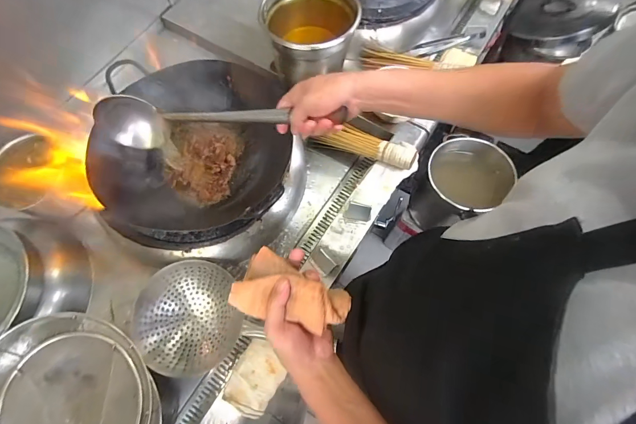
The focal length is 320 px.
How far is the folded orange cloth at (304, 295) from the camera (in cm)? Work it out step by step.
Edges: (247, 267), (344, 322)
Real size ≈ 13.6 cm
Size in the image = √((344 − 247)² + (322 − 267)²) = 112 px
Distance = focal length × real size / size in the image = 320 × 13.6 / 112 = 38.9 cm
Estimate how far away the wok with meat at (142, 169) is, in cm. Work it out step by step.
Edges: (87, 148), (291, 147)
Real size ≈ 47.2 cm
Size in the image = √((291 − 87)² + (148 − 147)²) = 204 px
Distance = focal length × real size / size in the image = 320 × 47.2 / 204 = 74.0 cm
